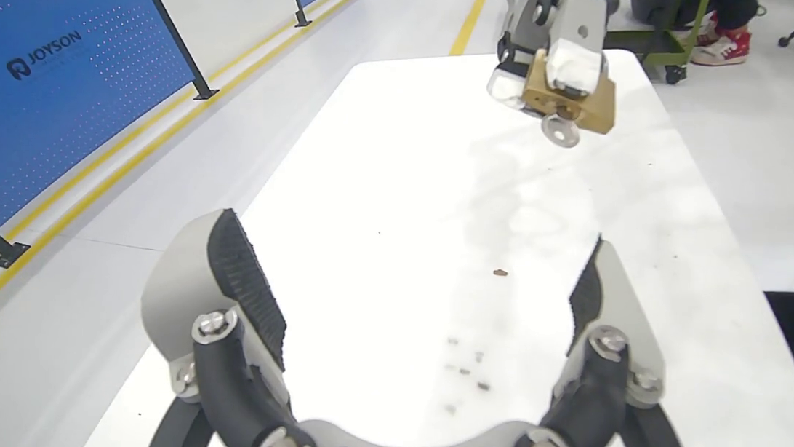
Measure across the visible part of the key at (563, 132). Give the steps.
Actual size ≈ 1.9 cm
Edges: (541, 121), (579, 141)
Size in pixels = √((579 - 541)² + (141 - 121)²) = 43 px
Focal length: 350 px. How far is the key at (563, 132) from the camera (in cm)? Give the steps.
Distance = focal length × actual size / size in pixels = 350 × 1.9 / 43 = 15.5 cm
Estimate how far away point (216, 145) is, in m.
1.882
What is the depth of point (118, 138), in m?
1.870
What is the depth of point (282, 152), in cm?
177.6
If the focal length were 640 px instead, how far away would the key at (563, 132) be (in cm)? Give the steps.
Distance = focal length × actual size / size in pixels = 640 × 1.9 / 43 = 28.3 cm
